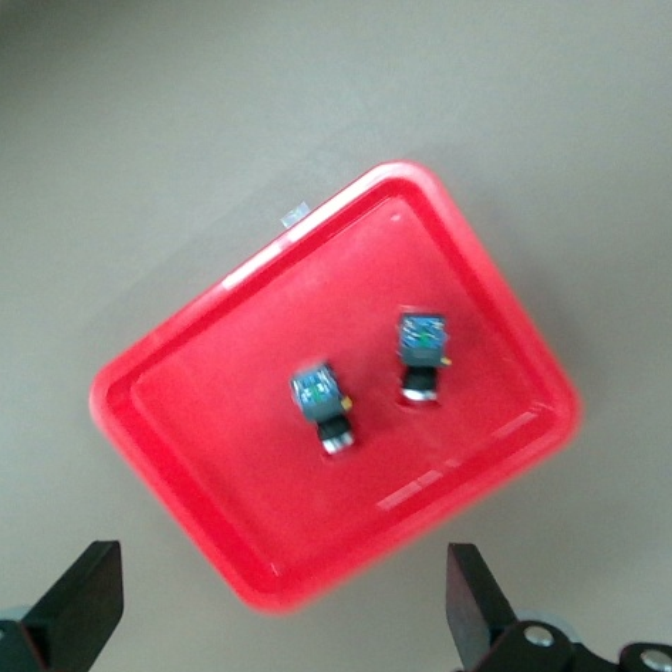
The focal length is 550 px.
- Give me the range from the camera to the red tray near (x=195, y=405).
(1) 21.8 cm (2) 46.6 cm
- (2) 46.6 cm
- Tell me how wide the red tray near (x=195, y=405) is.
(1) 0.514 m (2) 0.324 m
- (2) 0.324 m
